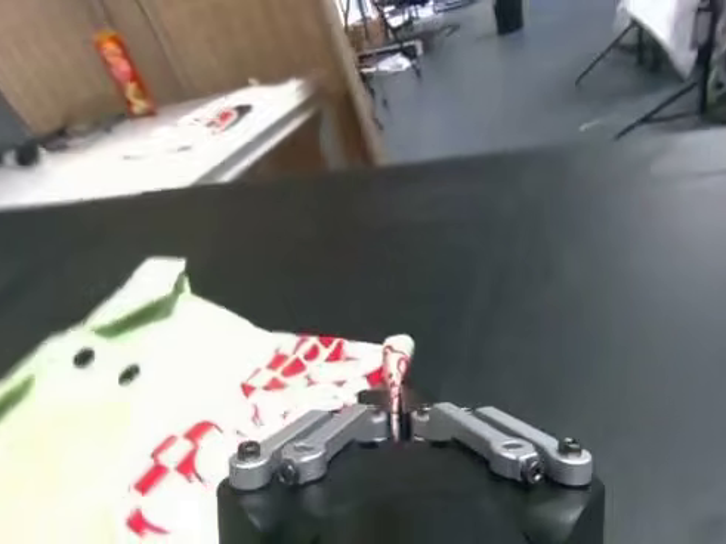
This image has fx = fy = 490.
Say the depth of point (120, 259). 19.9 in
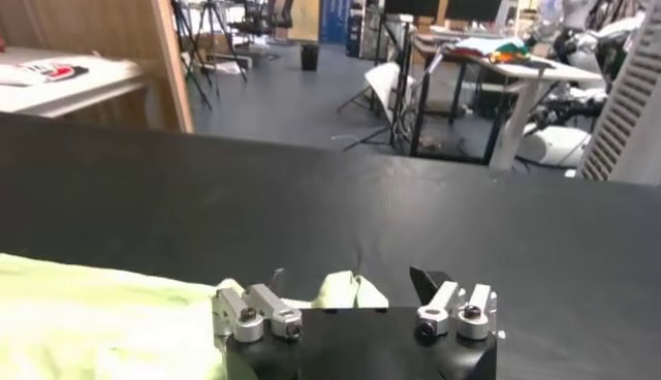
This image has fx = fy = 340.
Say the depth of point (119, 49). 51.3 in
